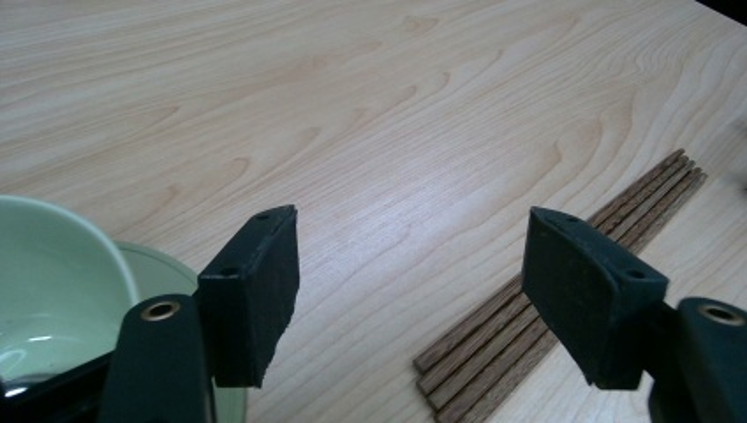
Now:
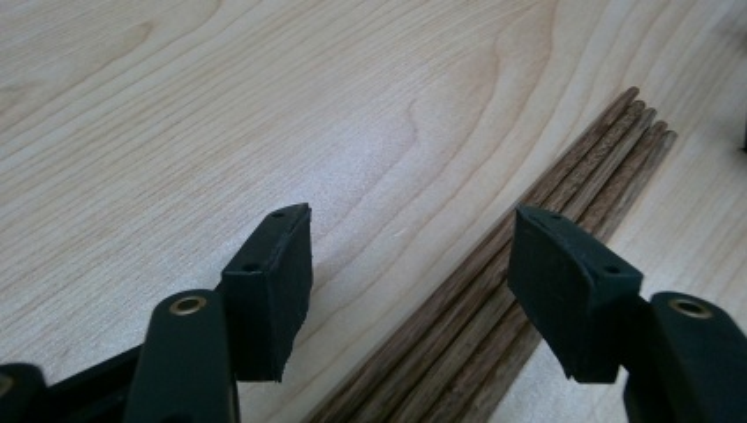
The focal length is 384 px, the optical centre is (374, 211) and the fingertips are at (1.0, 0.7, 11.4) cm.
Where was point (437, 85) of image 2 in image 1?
[568, 135]
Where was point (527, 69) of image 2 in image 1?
[618, 132]
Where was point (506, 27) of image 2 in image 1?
[604, 110]
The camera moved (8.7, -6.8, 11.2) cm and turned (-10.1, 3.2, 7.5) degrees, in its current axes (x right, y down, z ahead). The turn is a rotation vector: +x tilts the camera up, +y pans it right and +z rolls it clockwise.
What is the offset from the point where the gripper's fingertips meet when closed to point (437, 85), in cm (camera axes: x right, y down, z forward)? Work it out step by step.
Same point in image 1: (568, 135)
Lens distortion: small
With the camera's turn undone = (568, 135) rotated by (10.1, -3.2, -7.5) degrees = (536, 40)
Parallax in x = 536 − 437 = 99 px
Pixels from centre = 536 − 374 = 162 px
Depth = (focal length × move right − pixels from centre × move ahead) / parallax = (384 × 8.7 − 162 × 11.2) / 99 = (3340.8 − 1814.4) / 99 = 1526.4 / 99 = 15.4 cm
Right of the camera = (x − centre x) × depth / focal length = (437 − 374) × 15.4 / 384 = 2.5 cm
Down from the camera = (y − centre y) × depth / focal length = (85 − 211) × 15.4 / 384 = -5.1 cm
From the fingertips = (right, down, depth) − fingertips = (2.5, -5.1, 15.4) − (1.0, 0.7, 11.4) = (1.5, -5.8, 4.0) cm
Would closing now pinch that exact spot? no
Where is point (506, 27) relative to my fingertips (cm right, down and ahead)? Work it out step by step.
Same point in image 1: (604, 110)
Lens distortion: small
With the camera's turn undone = (604, 110) rotated by (10.1, -3.2, -7.5) degrees = (571, 8)
Parallax in x = 571 − 506 = 65 px
Pixels from centre = 571 − 374 = 197 px
Depth = (focal length × move right − pixels from centre × move ahead) / parallax = (384 × 8.7 − 197 × 11.2) / 65 = (3340.8 − 2206.4) / 65 = 1134.4 / 65 = 17.5 cm
Right of the camera = (x − centre x) × depth / focal length = (506 − 374) × 17.5 / 384 = 6.0 cm
Down from the camera = (y − centre y) × depth / focal length = (27 − 211) × 17.5 / 384 = -8.4 cm
From the fingertips = (right, down, depth) − fingertips = (6.0, -8.4, 17.5) − (1.0, 0.7, 11.4) = (5.0, -9.1, 6.1) cm
Would closing now pinch that exact spot? no
